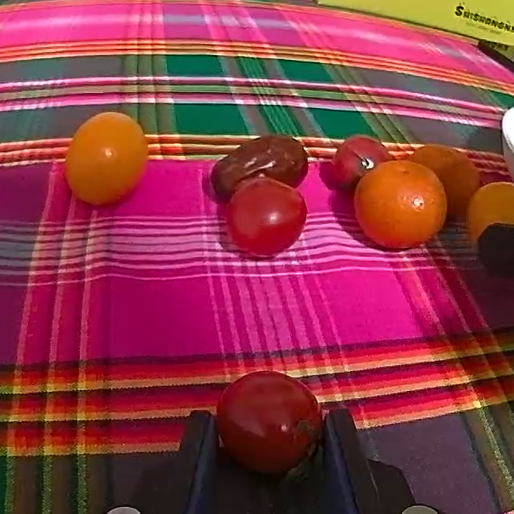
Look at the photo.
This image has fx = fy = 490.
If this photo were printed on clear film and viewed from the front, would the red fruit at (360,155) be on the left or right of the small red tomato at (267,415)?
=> right
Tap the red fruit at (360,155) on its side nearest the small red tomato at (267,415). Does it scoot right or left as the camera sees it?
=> right
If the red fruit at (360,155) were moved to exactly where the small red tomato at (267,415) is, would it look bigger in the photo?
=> yes
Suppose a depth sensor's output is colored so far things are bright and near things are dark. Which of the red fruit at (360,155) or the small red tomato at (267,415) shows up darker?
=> the small red tomato
